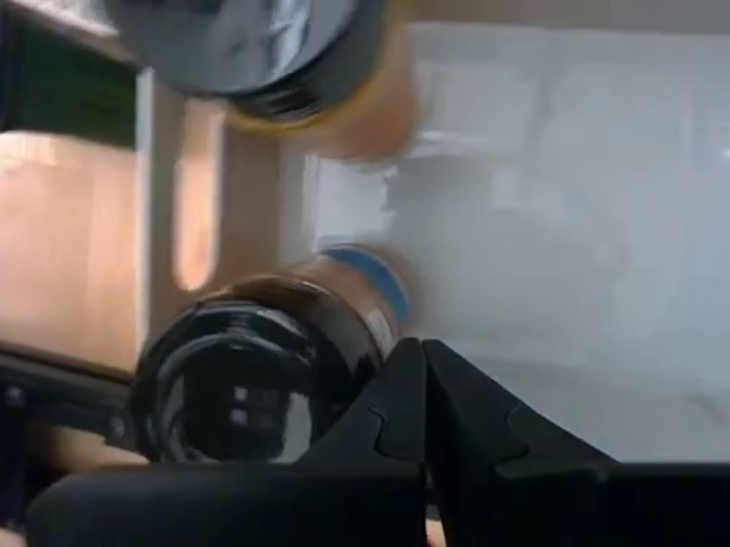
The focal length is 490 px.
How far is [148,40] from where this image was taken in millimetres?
74

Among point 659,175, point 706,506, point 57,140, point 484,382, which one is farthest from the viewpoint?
point 57,140

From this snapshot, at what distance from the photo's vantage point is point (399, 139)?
0.542 feet

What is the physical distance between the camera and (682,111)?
0.534 ft

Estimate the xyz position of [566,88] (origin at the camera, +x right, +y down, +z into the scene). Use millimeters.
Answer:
(69, -63, 167)

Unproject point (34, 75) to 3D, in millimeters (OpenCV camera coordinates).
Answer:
(-80, -48, 120)

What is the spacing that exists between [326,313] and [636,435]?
141mm

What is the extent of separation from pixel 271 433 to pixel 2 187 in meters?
0.186

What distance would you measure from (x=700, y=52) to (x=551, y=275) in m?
0.087

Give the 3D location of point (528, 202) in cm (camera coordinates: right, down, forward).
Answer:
(5.8, -2.5, 17.5)

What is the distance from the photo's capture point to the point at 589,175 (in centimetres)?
17.1

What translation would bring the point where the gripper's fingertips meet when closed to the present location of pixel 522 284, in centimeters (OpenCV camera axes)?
(4.7, -1.6, 7.1)

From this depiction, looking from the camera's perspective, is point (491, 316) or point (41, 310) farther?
point (41, 310)

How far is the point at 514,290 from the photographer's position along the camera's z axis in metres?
0.181

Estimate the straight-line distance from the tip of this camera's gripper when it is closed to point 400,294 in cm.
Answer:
6.0

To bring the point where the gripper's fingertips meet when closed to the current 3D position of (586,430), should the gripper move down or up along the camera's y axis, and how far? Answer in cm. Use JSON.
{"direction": "down", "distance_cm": 3.8}

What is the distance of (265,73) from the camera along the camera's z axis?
0.237ft

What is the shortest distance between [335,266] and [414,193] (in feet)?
0.187

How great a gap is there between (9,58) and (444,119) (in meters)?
0.126

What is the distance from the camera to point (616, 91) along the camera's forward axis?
165 mm

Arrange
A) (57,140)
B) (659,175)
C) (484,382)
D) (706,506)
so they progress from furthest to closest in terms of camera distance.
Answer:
(57,140) > (659,175) > (484,382) > (706,506)

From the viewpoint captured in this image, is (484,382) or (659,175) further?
(659,175)

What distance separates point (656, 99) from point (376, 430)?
15.9 cm

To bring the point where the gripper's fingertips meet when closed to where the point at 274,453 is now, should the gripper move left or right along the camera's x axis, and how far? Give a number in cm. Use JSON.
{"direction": "left", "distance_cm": 2.9}

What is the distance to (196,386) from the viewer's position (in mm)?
96

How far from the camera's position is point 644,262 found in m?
0.173

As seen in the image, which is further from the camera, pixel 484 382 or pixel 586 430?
pixel 586 430
